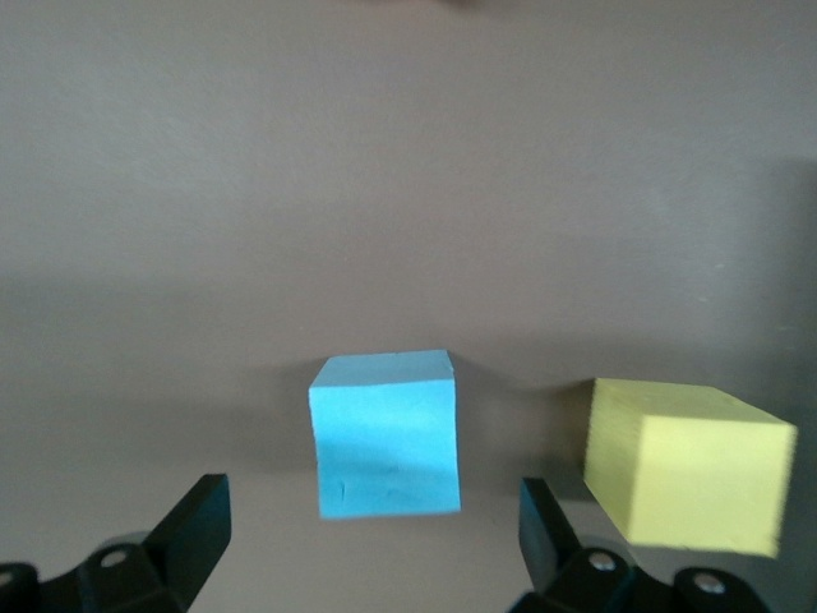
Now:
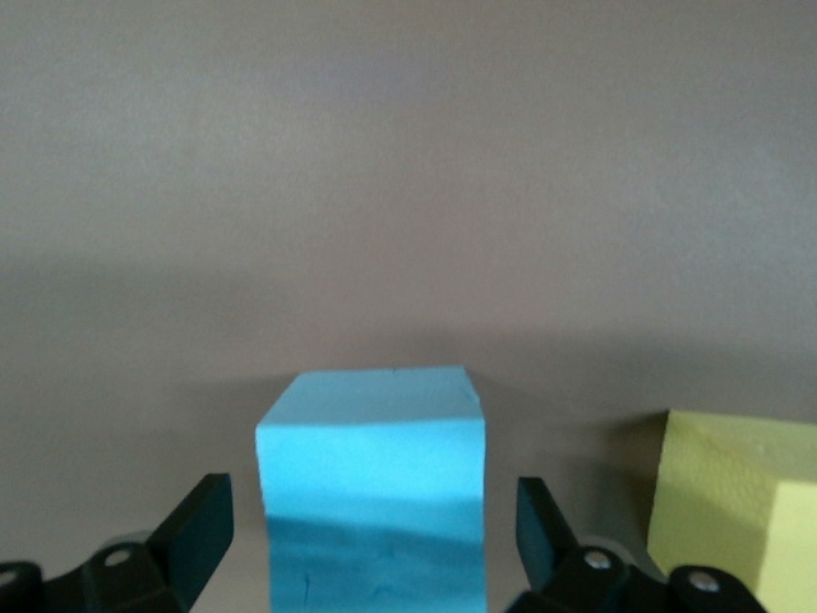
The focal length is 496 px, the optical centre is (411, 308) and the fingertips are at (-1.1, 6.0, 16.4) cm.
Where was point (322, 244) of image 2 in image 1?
[343, 264]
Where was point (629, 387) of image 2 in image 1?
[565, 362]
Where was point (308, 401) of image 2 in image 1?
[340, 372]
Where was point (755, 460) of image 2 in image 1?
[639, 405]
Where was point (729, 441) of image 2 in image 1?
[628, 395]
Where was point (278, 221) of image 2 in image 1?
[312, 249]
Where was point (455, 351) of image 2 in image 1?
[439, 339]
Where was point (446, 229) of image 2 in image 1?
[431, 252]
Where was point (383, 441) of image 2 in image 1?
[391, 395]
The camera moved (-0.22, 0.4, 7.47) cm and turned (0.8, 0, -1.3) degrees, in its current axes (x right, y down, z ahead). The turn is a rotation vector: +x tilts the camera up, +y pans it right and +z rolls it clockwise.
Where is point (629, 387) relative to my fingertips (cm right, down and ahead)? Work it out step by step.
In image 1: (565, 362)
Lens distortion: small
Corrected for the turn = (565, 362) rotated by (-0.8, 0, 1.3) degrees = (564, 373)
Shift in x = 564 - 629 = -65 px
Pixels from centre = 564 - 411 = 153 px
Depth = (focal length * move right - pixels from centre * move ahead) / shift = (496 * (-0.22) - 153 * 7.47) / (-65) = (-109.12 - 1142.91) / (-65) = -1252.03 / (-65) = 19.3 cm
Right of the camera = (x - centre x) * depth / focal length = (629 - 411) * 19.3 / 496 = 8.5 cm
Down from the camera = (y - centre y) * depth / focal length = (387 - 308) * 19.3 / 496 = 3.1 cm
Offset = (right, down, depth) - fingertips = (8.5, 3.1, 19.3) - (-1.1, 6.0, 16.4) = (9.6, -2.9, 2.9) cm
Would closing now pinch that exact spot? no
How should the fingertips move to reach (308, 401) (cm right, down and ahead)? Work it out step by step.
In image 1: (340, 372)
Lens distortion: small
Corrected for the turn = (340, 372) rotated by (-0.8, 0, 1.3) degrees = (338, 377)
Shift in x = 338 - 308 = 30 px
Pixels from centre = 338 - 411 = -73 px
Depth = (focal length * move right - pixels from centre * move ahead) / shift = (496 * (-0.22) - (-73) * 7.47) / 30 = (-109.12 - (-545.31)) / 30 = 436.19 / 30 = 14.5 cm
Right of the camera = (x - centre x) * depth / focal length = (308 - 411) * 14.5 / 496 = -3.0 cm
Down from the camera = (y - centre y) * depth / focal length = (401 - 308) * 14.5 / 496 = 2.7 cm
Offset = (right, down, depth) - fingertips = (-3.0, 2.7, 14.5) - (-1.1, 6.0, 16.4) = (-1.9, -3.3, -1.9) cm
Would closing now pinch that exact spot? no
